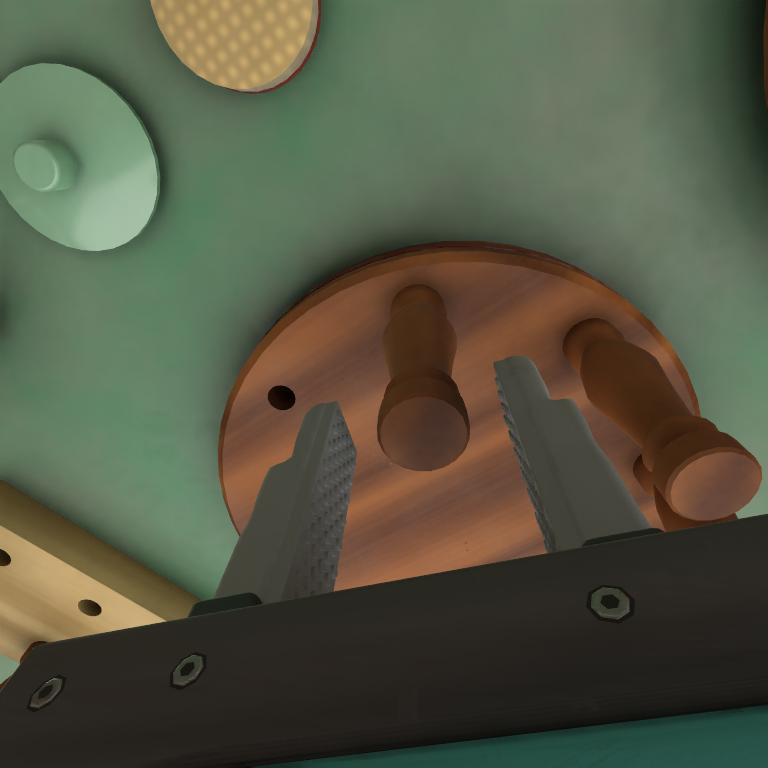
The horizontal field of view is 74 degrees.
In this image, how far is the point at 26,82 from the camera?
219 mm

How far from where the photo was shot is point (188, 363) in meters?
0.289

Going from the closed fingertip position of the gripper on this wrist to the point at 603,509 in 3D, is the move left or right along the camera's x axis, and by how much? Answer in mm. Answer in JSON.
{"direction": "right", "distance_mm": 24}

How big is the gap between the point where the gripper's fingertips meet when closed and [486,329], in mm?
102

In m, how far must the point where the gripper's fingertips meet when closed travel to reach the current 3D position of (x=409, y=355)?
0.023

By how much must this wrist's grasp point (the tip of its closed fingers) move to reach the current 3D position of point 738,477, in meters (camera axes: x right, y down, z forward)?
(0.088, 0.019, -0.011)

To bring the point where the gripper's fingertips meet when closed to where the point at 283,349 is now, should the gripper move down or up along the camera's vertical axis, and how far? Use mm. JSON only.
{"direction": "up", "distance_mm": 25}

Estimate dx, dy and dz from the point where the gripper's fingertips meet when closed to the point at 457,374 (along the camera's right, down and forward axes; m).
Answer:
(0.025, -0.012, 0.100)

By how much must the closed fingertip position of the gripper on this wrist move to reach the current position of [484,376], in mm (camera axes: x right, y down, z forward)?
(39, -11, 99)

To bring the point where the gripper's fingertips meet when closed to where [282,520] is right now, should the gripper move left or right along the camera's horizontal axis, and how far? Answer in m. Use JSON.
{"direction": "left", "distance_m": 0.032}

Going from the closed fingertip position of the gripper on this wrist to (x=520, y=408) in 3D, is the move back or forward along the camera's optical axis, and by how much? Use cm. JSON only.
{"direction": "back", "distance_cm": 3.5}

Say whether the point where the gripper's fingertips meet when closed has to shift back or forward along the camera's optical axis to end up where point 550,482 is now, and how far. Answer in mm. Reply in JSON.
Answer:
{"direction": "back", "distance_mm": 60}

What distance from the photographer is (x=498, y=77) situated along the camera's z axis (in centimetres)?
22.1

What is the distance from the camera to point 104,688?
64 mm

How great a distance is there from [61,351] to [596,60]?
310 mm

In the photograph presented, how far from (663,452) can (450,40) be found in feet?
0.617

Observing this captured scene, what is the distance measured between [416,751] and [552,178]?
24.4 centimetres

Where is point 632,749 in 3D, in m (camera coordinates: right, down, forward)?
(0.020, 0.030, 0.041)

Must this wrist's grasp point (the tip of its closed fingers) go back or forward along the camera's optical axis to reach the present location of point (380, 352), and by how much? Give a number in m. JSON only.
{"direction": "forward", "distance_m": 0.096}

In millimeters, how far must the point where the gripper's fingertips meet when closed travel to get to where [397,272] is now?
98
